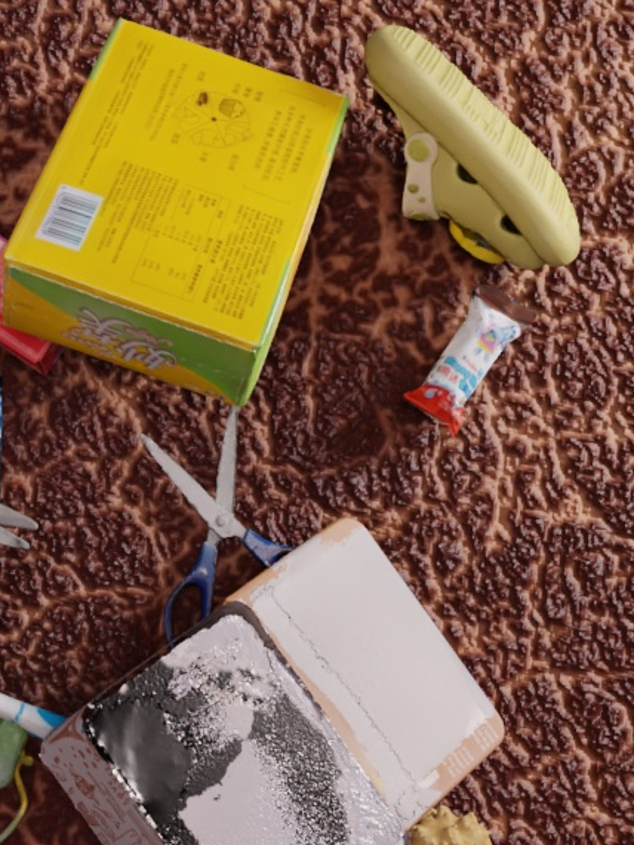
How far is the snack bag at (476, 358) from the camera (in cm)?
88.4
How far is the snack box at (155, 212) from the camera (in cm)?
82.7
